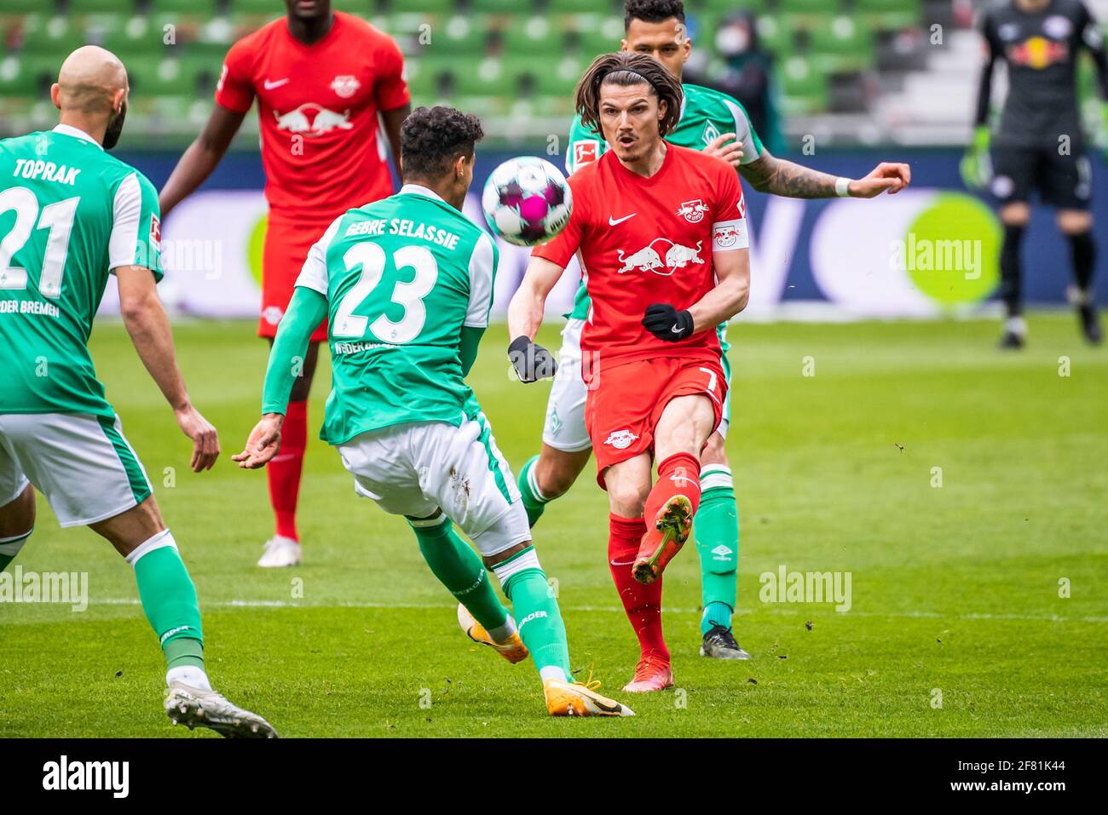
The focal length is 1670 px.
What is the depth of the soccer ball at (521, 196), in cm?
546.1
